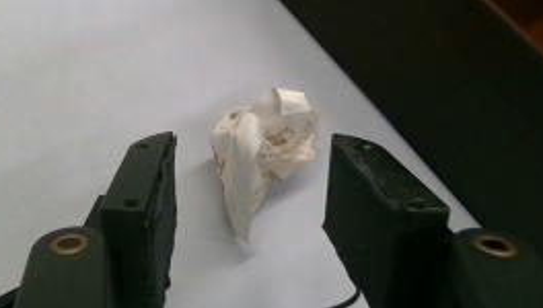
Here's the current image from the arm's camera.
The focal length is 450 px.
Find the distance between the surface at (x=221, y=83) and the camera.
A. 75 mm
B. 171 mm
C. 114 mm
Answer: B. 171 mm
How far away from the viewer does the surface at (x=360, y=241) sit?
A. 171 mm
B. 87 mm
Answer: B. 87 mm
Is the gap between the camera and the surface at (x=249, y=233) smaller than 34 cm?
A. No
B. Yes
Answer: B. Yes
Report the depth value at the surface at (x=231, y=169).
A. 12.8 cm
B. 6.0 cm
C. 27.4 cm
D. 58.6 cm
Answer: A. 12.8 cm
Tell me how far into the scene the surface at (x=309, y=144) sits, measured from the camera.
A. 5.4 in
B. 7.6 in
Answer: A. 5.4 in
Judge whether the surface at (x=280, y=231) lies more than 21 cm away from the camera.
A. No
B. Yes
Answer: A. No
